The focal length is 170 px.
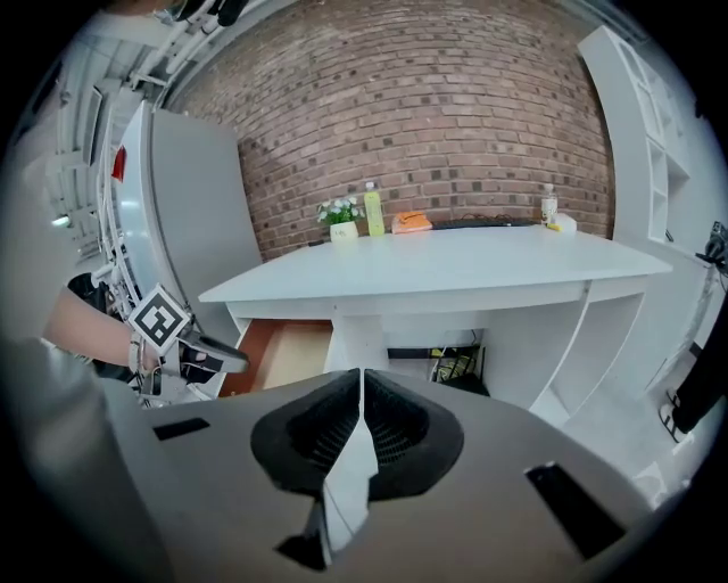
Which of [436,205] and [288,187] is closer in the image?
[436,205]

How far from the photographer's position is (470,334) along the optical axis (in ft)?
2.673

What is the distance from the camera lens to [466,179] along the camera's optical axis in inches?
24.01

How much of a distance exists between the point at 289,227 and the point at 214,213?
0.381m

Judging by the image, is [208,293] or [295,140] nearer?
[208,293]

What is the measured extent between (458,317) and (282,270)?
72.2 centimetres

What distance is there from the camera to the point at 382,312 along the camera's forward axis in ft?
0.995

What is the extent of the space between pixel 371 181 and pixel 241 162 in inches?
31.34

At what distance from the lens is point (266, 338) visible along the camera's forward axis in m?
0.487

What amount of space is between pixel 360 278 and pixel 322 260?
0.213 meters

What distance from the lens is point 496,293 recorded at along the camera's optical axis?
0.809 ft

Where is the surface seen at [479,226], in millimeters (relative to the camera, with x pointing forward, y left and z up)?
(580, -446, 244)

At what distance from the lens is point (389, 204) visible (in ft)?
2.382

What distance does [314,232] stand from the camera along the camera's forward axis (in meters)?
0.852

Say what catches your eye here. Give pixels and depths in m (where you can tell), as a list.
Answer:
- yellow-green bottle (372, 211): 0.672 m
- grey cabinet (188, 206)
- drawer (284, 349): 0.469 m

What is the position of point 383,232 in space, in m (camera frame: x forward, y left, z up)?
(0.719, -0.080, 0.239)

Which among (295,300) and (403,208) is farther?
(403,208)

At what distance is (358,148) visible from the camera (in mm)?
644
